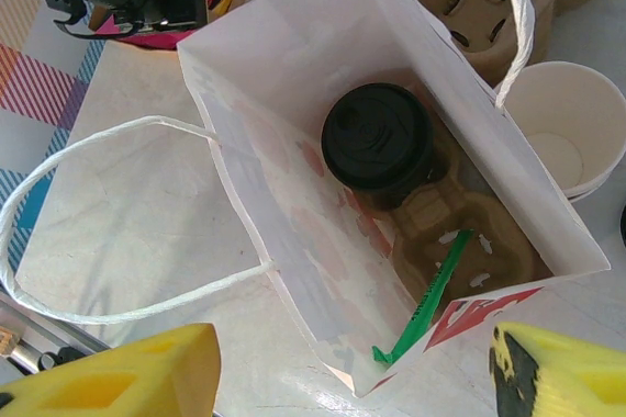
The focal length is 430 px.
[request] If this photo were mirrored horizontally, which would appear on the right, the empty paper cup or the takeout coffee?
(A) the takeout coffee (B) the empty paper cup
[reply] A
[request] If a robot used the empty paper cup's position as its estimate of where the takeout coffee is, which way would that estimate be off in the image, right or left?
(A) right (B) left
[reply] A
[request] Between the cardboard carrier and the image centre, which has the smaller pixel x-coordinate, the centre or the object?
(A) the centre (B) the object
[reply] A
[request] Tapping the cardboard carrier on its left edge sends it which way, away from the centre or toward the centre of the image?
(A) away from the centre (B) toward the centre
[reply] A
